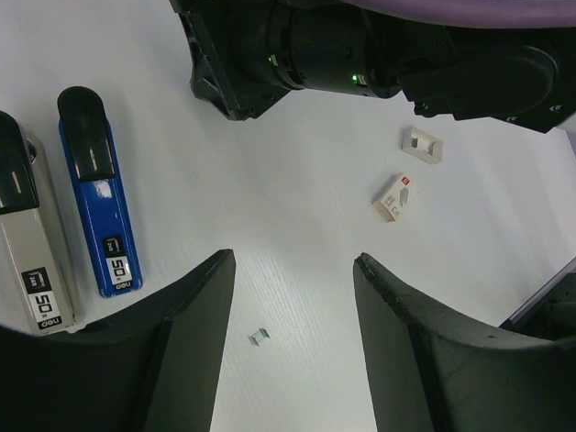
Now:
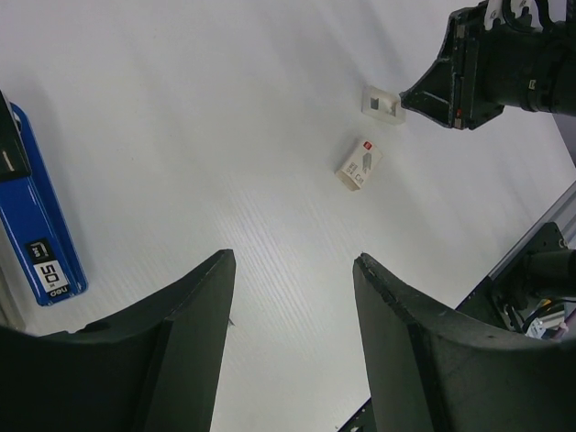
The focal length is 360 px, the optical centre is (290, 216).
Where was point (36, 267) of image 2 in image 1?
[108, 260]
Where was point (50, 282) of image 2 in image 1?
[118, 275]
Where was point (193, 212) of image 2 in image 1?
[242, 226]
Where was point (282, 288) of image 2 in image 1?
[315, 307]
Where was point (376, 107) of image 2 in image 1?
[415, 146]
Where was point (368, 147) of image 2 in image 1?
[405, 182]
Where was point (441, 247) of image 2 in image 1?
[467, 285]
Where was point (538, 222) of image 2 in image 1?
[561, 272]
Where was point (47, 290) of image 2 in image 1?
[114, 283]
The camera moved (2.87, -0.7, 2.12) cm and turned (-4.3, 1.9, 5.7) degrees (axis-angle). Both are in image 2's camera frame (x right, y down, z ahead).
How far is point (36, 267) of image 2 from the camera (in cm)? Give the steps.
Same point in image 1: (108, 260)
Lens distortion: small
Corrected for the turn = (108, 260) rotated by (4.3, -1.9, -5.7) degrees = (98, 252)
Shift in x = 98 − 36 = 62 px
Pixels from centre = 98 − 290 = -192 px
Depth = (focal length × move right − pixels from centre × move ahead) ÷ shift = (360 × 2.87 − (-192) × 2.12) ÷ 62 = (1033.2 − (-407.04)) ÷ 62 = 1440.24 ÷ 62 = 23.2 cm
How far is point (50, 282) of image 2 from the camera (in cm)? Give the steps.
Same point in image 1: (118, 275)
Lens distortion: small
Corrected for the turn = (118, 275) rotated by (4.3, -1.9, -5.7) degrees = (111, 266)
Shift in x = 111 − 50 = 61 px
Pixels from centre = 111 − 290 = -179 px
Depth = (focal length × move right − pixels from centre × move ahead) ÷ shift = (360 × 2.87 − (-179) × 2.12) ÷ 61 = (1033.2 − (-379.48)) ÷ 61 = 1412.68 ÷ 61 = 23.2 cm
